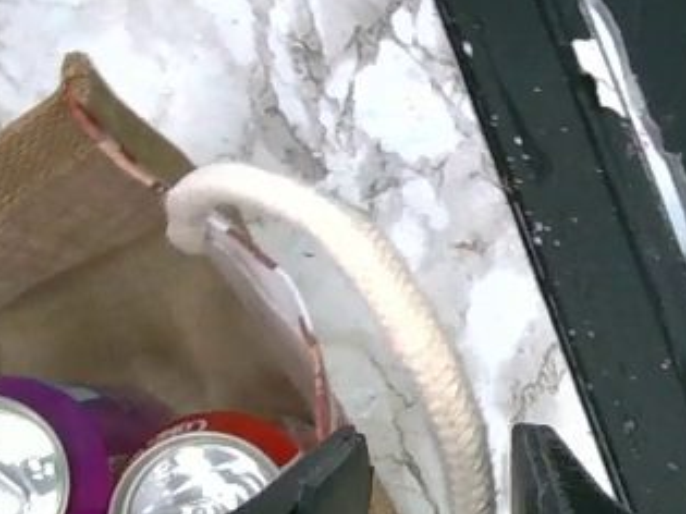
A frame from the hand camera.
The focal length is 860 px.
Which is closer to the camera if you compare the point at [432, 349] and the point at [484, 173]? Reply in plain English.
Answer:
Closer: the point at [432, 349]
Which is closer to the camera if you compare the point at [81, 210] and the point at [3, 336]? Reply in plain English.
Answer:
Closer: the point at [81, 210]
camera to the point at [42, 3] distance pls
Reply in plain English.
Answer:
It's roughly 411 mm from the lens.
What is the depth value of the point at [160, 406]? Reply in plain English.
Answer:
I'd say 364 mm.
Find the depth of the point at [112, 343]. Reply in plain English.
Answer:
The depth is 380 mm.
